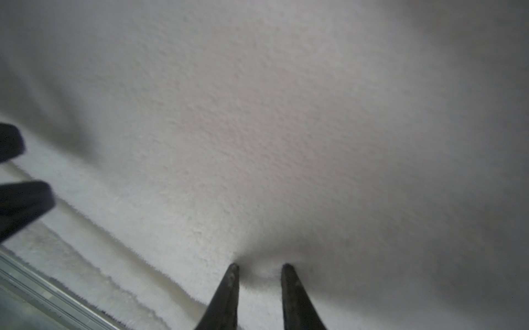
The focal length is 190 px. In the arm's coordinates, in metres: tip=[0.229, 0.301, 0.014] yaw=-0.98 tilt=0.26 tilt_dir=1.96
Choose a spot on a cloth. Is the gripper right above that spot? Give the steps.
Cloth: pixel (309, 133)
Where the gripper would land: (257, 266)
Offset right in the picture ≈ 0.019 m
Offset up in the picture ≈ 0.068 m
Picture right, in the arm's axes = (cos(yaw), sin(yaw)) = (cos(-0.98), sin(-0.98)) = (0.557, -0.830)
Picture up, in the arm's axes = (-sin(yaw), cos(yaw)) = (0.830, 0.557)
Move = offset right × picture right + offset up × picture up = 0.019 × (0.557, -0.830) + 0.068 × (0.830, 0.557) = (0.067, 0.022) m
Goal = tip + move = (0.229, 0.301) + (0.067, 0.022) = (0.296, 0.323) m
Length of the move = √(0.067² + 0.022²) = 0.071 m
Lined up (within 0.02 m)? 0.071 ≥ 0.02, so no
